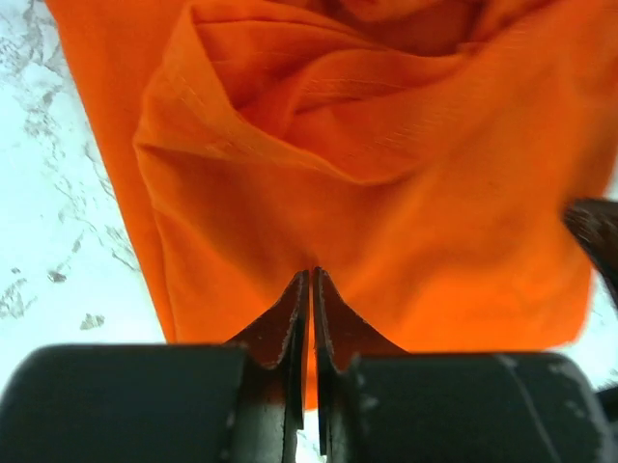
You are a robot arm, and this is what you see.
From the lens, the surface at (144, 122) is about 127 mm away.
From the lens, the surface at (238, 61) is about 125 mm away.
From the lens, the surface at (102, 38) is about 124 mm away.
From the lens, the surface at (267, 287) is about 161 mm away.
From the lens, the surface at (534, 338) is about 204 mm away.
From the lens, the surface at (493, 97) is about 142 mm away.
